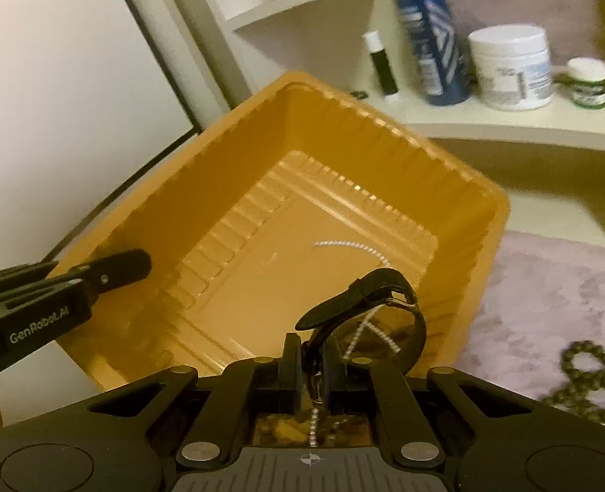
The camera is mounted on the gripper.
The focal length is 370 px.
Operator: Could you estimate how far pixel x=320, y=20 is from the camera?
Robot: About 13.6 inches.
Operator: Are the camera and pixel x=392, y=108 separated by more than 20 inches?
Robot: no
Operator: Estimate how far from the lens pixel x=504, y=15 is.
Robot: Somewhere near 8.8 inches.
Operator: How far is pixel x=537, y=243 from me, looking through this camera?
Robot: 10.0 inches or so.
